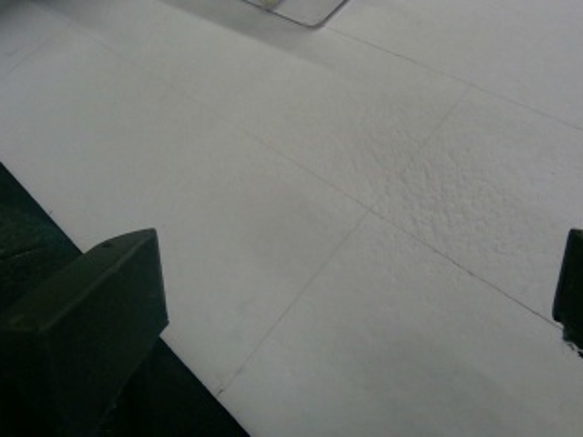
Input: Checking: how far is the spot at (352, 121) from my camera right now? No need to be exact.
Output: It's about 22 cm away.
Input: Depth to the spot at (480, 71), please. No need to be exact.
Output: Estimated at 21 cm.
Input: Is the spot at (392, 361) nearer the camera than the spot at (46, 59), or is it the reverse?
Output: The spot at (392, 361) is nearer the lens.
